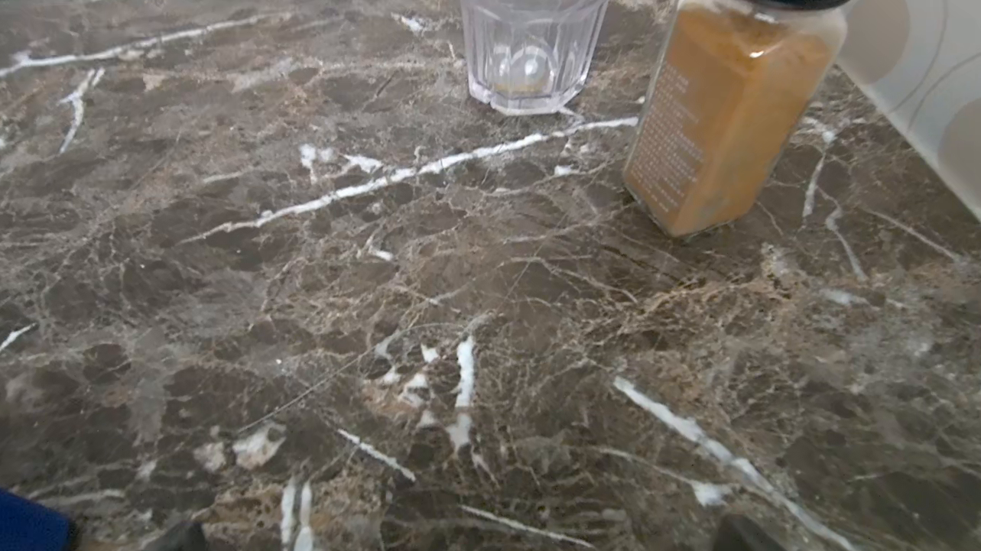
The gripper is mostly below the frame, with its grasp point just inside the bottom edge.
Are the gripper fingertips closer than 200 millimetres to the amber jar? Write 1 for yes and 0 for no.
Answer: 1
